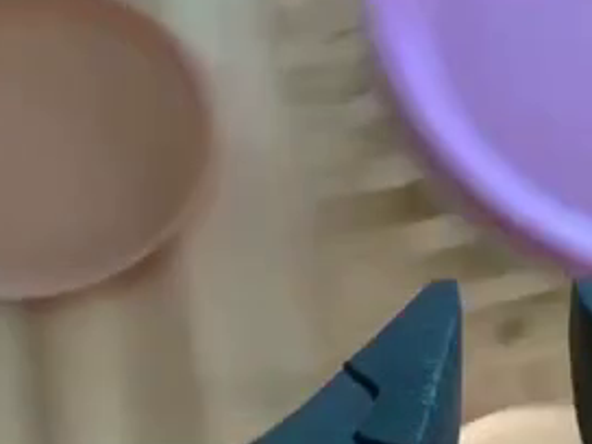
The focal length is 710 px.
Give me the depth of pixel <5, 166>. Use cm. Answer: 44.3 cm.
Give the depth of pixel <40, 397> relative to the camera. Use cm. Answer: 40.7 cm.
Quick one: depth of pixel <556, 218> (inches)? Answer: 7.7 in.
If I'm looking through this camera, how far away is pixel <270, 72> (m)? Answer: 0.463 m.
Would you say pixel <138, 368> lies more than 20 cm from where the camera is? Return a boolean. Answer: True
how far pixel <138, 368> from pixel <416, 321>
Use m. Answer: 0.343 m.
